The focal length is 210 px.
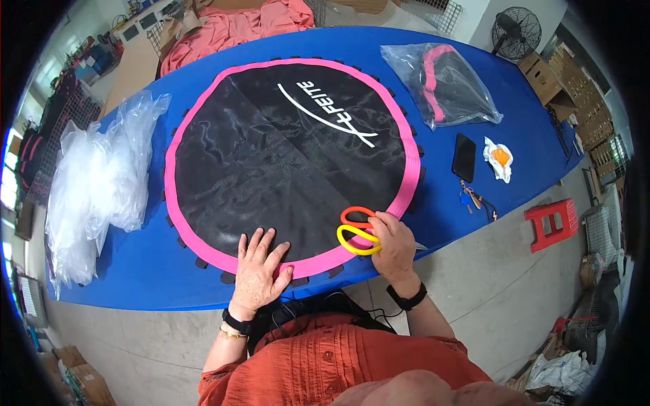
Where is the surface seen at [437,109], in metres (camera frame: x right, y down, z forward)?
(0.349, -0.292, 0.501)

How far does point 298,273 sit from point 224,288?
18.2cm

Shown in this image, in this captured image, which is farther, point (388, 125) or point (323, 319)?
point (388, 125)

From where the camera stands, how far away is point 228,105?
1.809 ft

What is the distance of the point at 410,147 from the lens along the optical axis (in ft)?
1.599

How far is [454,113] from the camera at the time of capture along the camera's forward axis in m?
0.509

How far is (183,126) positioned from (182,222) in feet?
1.078

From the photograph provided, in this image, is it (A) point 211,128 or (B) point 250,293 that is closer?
(B) point 250,293

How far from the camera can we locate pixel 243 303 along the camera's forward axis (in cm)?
36.3

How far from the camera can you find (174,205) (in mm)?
459

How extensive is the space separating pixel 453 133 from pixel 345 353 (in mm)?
631

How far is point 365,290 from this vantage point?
43.04 inches

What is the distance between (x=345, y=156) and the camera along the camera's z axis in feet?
1.632

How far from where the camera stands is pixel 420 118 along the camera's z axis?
54.1 centimetres

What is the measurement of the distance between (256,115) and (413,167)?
449mm

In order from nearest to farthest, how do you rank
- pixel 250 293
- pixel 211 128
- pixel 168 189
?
1. pixel 250 293
2. pixel 168 189
3. pixel 211 128

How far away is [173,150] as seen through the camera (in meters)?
0.503

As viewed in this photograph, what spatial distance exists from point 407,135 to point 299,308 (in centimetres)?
54.8

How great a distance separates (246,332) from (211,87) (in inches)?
29.46

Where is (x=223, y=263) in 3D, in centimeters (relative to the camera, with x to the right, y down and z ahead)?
(-21.6, 12.5, 41.9)

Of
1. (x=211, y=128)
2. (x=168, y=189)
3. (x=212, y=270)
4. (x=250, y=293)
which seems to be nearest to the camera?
(x=250, y=293)

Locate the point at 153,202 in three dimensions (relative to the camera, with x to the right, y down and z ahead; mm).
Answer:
(-488, -15, 465)

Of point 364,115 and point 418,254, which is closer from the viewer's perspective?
point 418,254
